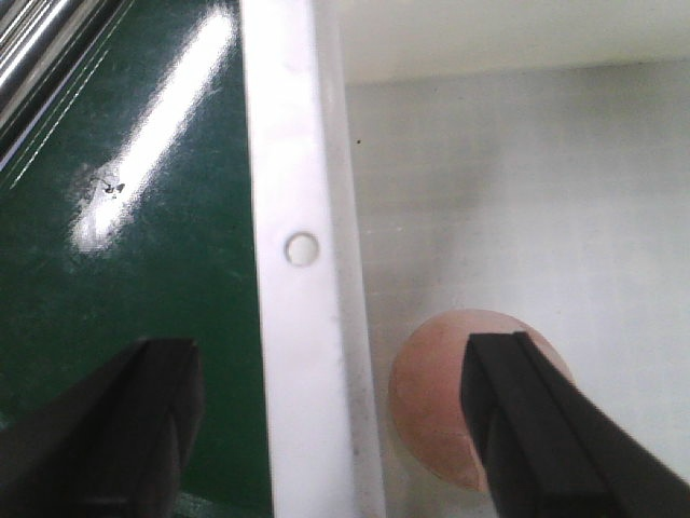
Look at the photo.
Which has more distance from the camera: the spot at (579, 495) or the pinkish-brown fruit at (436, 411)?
pinkish-brown fruit at (436, 411)

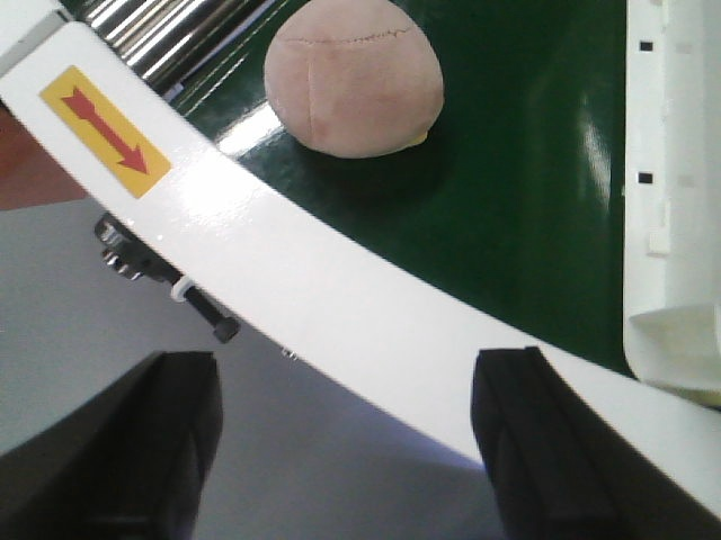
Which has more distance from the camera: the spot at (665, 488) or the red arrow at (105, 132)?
red arrow at (105, 132)

